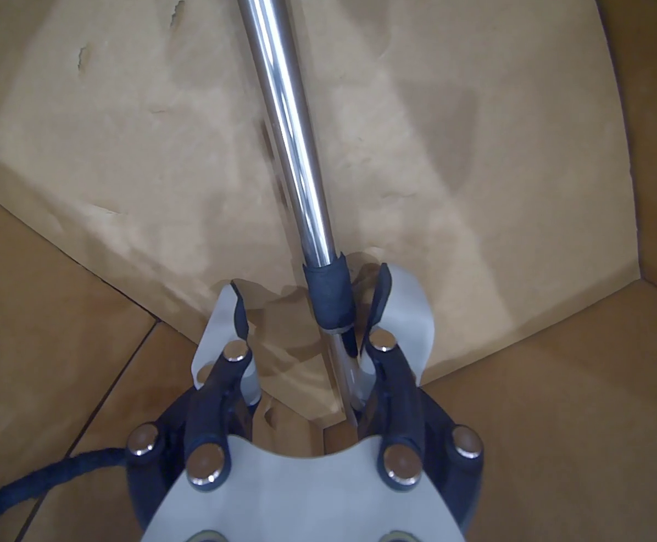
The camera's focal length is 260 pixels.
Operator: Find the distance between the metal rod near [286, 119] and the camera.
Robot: 0.083 m
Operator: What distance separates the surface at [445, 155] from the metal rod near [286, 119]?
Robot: 0.061 m
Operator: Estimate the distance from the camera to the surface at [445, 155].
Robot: 0.101 m
